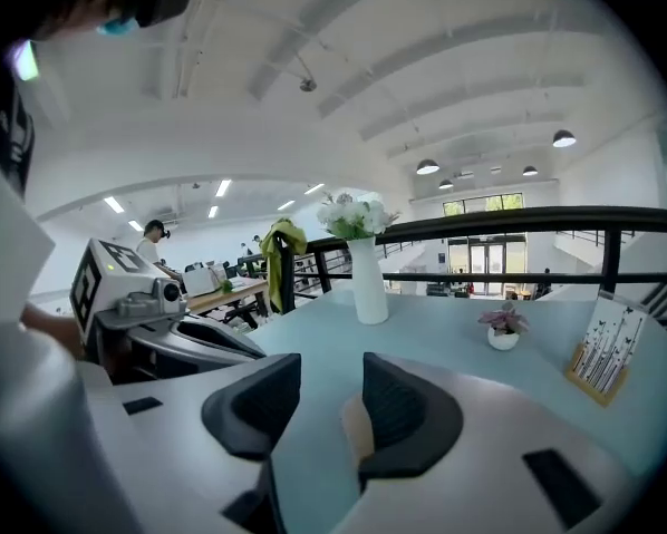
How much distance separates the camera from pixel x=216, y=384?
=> Around 5 centimetres.
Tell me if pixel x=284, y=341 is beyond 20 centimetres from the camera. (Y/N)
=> Y.
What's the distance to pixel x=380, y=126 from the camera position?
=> About 315 centimetres from the camera.
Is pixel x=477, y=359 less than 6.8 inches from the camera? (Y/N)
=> N.
